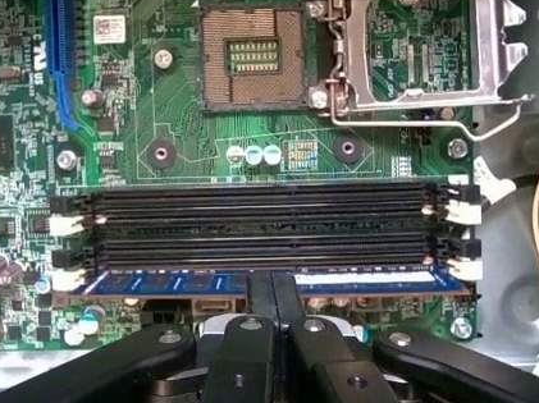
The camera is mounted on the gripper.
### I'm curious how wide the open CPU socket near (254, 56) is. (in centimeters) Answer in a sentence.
In reality, the open CPU socket near (254, 56) is 4 centimeters wide.

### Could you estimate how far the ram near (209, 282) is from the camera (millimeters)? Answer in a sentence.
The camera sees the ram near (209, 282) at a depth of 184 millimeters.

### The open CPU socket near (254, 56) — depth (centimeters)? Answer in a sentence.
The open CPU socket near (254, 56) is at a depth of 20 centimeters.

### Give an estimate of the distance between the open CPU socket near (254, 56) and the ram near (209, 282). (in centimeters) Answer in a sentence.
The ram near (209, 282) lies at a distance from the open CPU socket near (254, 56) of about 9 centimeters.

